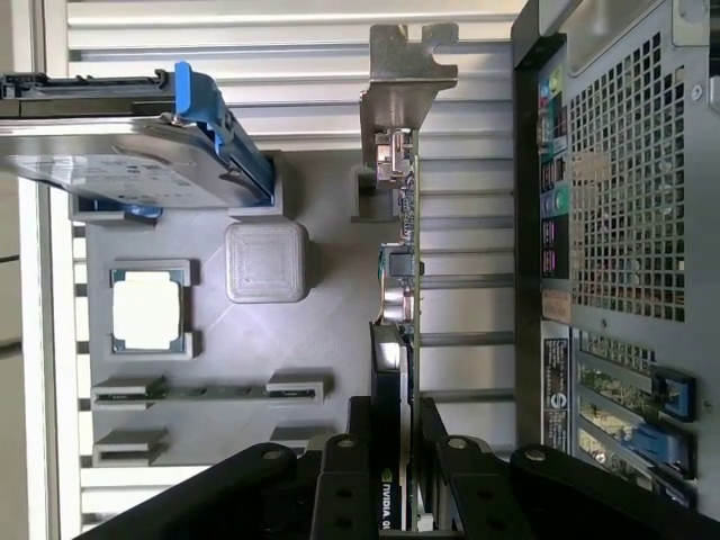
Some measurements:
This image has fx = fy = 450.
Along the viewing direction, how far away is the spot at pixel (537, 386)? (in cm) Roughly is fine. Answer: 28 cm
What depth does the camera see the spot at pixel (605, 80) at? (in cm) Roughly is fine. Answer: 21 cm
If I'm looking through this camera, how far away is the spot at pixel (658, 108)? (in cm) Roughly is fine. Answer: 17 cm
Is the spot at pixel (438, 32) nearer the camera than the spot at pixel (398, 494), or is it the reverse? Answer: the spot at pixel (438, 32)
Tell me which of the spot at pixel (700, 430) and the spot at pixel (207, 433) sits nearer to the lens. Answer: the spot at pixel (700, 430)
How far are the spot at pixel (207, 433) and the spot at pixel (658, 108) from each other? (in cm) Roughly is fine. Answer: 30 cm
